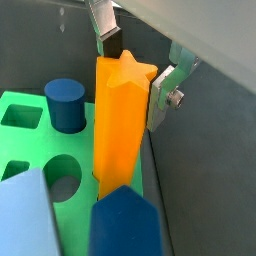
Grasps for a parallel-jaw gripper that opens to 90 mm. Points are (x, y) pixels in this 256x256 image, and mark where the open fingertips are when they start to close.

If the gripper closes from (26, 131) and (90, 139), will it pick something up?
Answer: No

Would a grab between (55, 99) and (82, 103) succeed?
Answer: No

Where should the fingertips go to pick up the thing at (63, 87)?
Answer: [[38, 104], [94, 116]]

